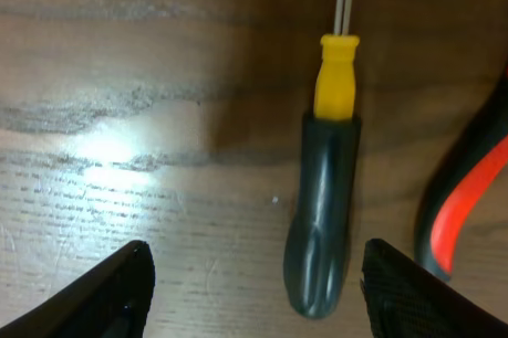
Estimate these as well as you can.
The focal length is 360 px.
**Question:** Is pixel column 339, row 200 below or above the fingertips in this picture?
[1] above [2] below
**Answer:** 1

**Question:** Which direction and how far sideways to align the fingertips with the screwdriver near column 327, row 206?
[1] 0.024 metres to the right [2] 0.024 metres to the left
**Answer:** 1

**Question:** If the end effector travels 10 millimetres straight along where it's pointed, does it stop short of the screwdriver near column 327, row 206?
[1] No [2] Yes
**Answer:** 2

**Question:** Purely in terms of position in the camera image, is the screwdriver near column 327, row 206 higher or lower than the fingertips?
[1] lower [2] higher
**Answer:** 2

